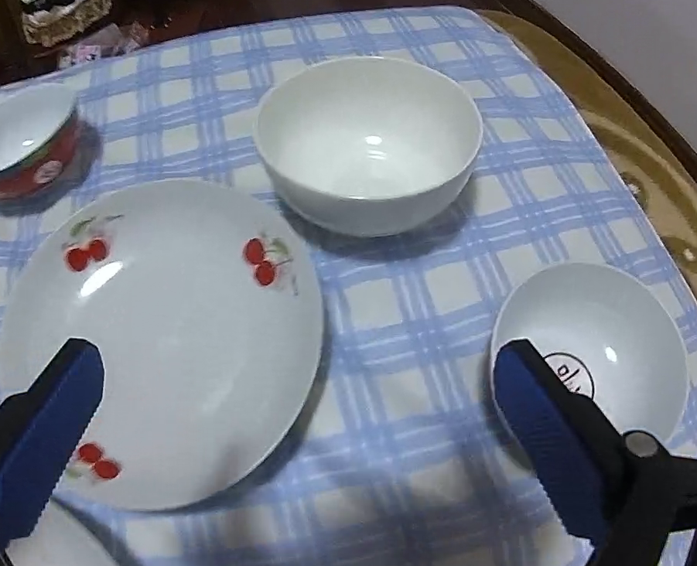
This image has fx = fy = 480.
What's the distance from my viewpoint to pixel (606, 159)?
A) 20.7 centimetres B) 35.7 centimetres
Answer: B) 35.7 centimetres
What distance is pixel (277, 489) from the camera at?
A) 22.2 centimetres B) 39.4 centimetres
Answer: A) 22.2 centimetres
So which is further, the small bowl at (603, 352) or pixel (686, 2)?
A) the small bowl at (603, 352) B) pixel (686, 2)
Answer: B) pixel (686, 2)
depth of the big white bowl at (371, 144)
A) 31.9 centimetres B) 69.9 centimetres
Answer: A) 31.9 centimetres
